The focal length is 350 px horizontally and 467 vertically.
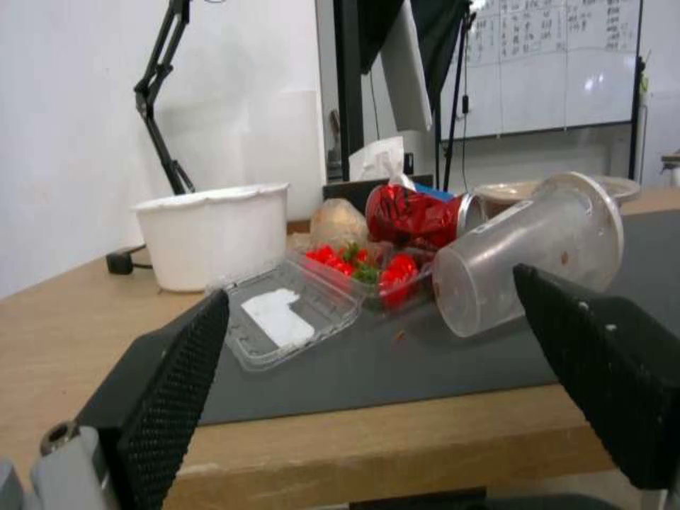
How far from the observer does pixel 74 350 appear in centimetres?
33.6

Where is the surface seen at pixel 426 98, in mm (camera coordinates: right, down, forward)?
(305, -443, 1258)

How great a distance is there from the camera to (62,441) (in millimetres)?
60

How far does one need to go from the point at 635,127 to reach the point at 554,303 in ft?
11.241

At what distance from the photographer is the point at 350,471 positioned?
177mm

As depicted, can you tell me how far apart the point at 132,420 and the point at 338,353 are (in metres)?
0.210

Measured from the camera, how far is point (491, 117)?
2544 mm

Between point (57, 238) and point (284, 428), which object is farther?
point (57, 238)

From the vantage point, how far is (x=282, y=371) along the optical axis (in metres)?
0.255

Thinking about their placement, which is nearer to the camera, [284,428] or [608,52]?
[284,428]

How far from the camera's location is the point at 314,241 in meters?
0.532

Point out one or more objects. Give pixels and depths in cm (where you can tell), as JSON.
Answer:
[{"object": "tipped clear cup", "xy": [525, 249]}, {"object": "dark grey mat", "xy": [396, 368], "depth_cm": 24.7}]

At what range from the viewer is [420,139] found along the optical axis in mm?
2813

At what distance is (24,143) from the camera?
74.8 centimetres

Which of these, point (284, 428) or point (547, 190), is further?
point (547, 190)

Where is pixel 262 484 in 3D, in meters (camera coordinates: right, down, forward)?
(-0.041, 0.086, 0.176)

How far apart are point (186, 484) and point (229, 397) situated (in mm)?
60

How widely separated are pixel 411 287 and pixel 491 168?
297.0 cm
